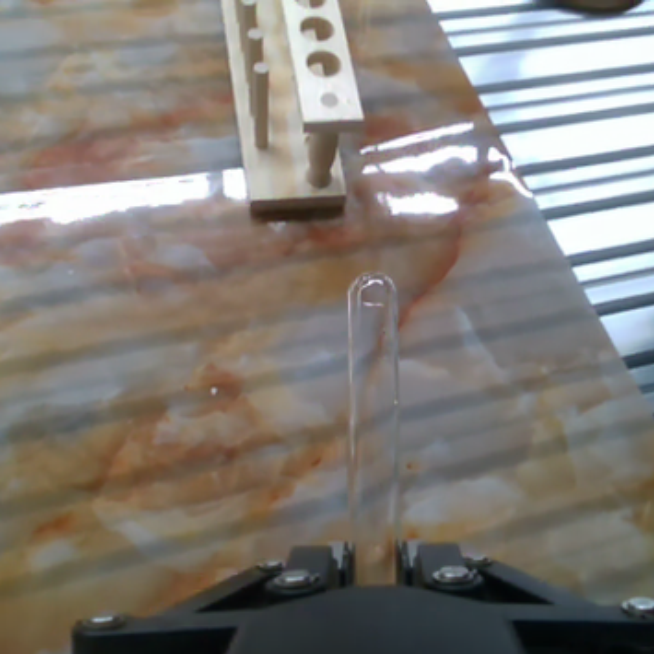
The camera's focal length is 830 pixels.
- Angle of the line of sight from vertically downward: 31 deg
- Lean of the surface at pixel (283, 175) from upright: 89 deg
